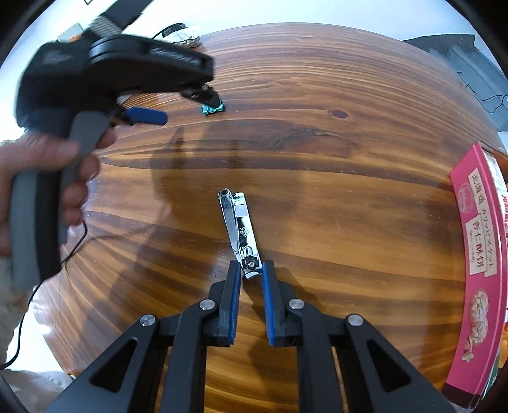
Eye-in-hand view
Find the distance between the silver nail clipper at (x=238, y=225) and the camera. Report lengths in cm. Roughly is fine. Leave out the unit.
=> 14
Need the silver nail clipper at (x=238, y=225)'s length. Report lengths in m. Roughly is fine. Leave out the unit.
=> 0.07
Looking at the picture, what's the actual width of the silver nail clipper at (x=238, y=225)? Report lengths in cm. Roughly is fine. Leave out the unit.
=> 2
